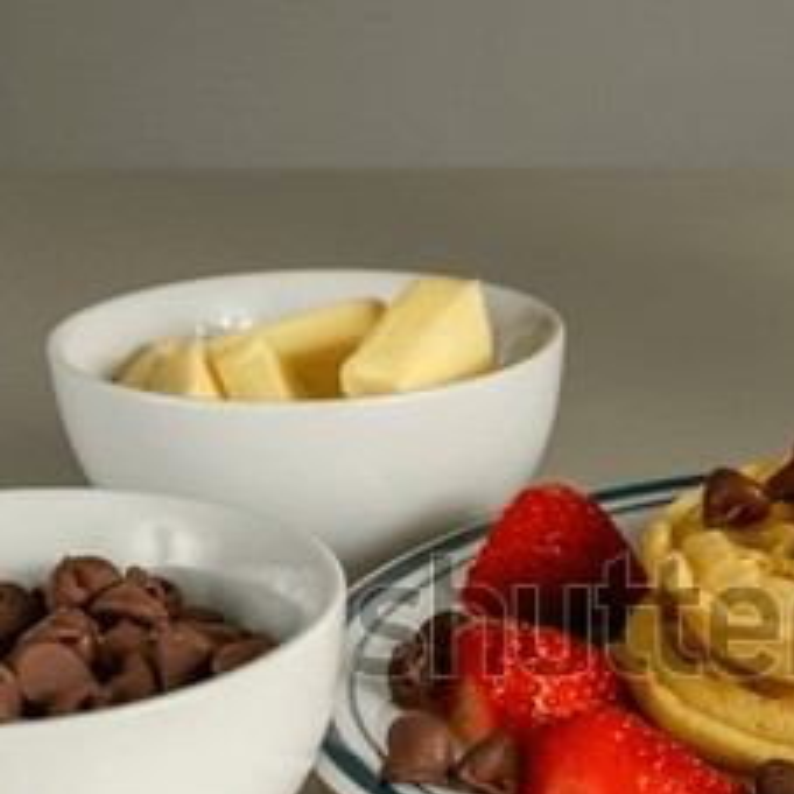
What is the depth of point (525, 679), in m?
0.79
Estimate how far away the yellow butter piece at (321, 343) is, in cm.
89.3
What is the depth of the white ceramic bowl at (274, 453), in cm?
86.7
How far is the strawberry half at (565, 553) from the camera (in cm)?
83.4
